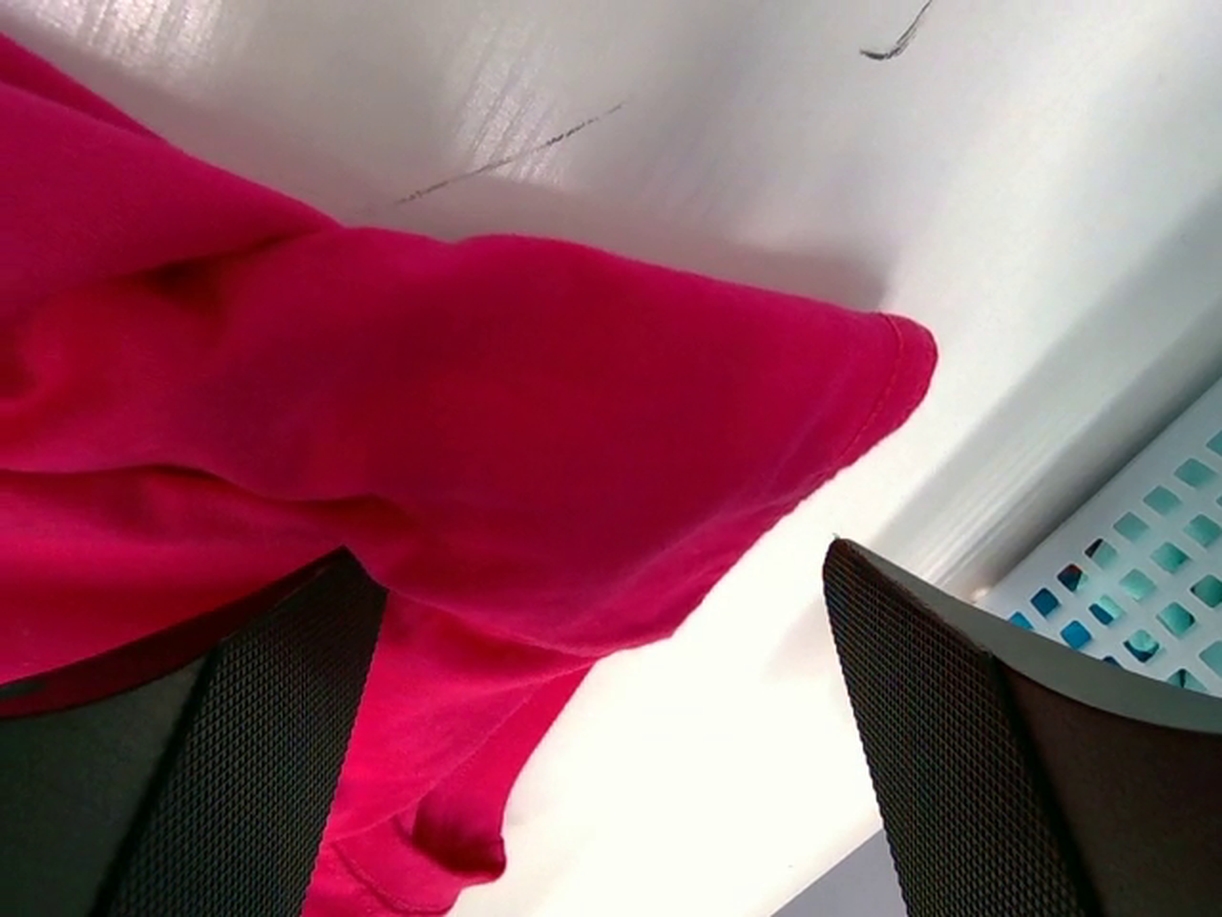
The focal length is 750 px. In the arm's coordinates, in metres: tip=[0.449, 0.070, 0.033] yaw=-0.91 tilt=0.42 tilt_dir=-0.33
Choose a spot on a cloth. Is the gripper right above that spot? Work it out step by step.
Cloth: at (548, 434)
Spot straight below the gripper: (599, 548)
Error right in the image: about -0.009 m
Error up in the image: about 0.030 m
Image right, in the arm's axes = (cos(yaw), sin(yaw)) = (cos(-0.91), sin(-0.91)) = (0.614, -0.790)
Image up, in the arm's axes = (-sin(yaw), cos(yaw)) = (0.790, 0.614)
Move = error right * image right + error up * image up = -0.009 * (0.614, -0.790) + 0.030 * (0.790, 0.614) = (0.018, 0.026) m
Target = tip + move = (0.449, 0.070) + (0.018, 0.026) = (0.467, 0.096) m
Length of the move = sqrt(0.018^2 + 0.026^2) = 0.032 m
Lined up (within 0.02 m)? 0.032 >= 0.02, so no
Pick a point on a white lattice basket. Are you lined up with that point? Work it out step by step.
White lattice basket: at (1121, 587)
Spot straight below the gripper: (599, 548)
Error right in the image: about 0.144 m
Error up in the image: about -0.045 m
Image right, in the arm's axes = (cos(yaw), sin(yaw)) = (cos(-0.91), sin(-0.91)) = (0.614, -0.790)
Image up, in the arm's axes = (-sin(yaw), cos(yaw)) = (0.790, 0.614)
Move = error right * image right + error up * image up = 0.144 * (0.614, -0.790) + (-0.045) * (0.790, 0.614) = (0.053, -0.141) m
Target = tip + move = (0.449, 0.070) + (0.053, -0.141) = (0.502, -0.071) m
Length of the move = sqrt(0.053^2 + (-0.141)^2) = 0.151 m
Lined up (within 0.02 m)? 0.151 >= 0.02, so no
